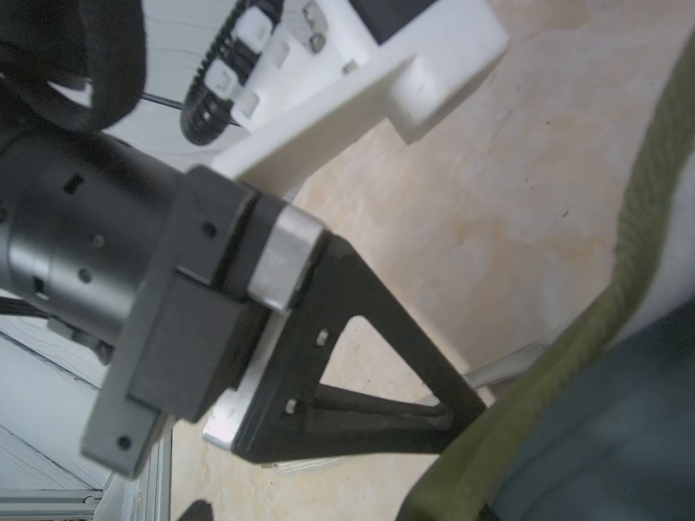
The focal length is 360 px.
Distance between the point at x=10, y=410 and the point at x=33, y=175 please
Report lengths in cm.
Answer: 52.3 centimeters
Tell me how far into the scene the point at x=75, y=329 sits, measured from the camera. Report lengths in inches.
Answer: 3.5 inches
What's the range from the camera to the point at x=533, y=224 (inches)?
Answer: 6.1 inches
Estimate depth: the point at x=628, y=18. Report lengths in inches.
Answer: 6.3 inches
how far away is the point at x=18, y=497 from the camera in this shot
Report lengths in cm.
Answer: 47.6 centimeters
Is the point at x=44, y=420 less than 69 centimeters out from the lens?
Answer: yes
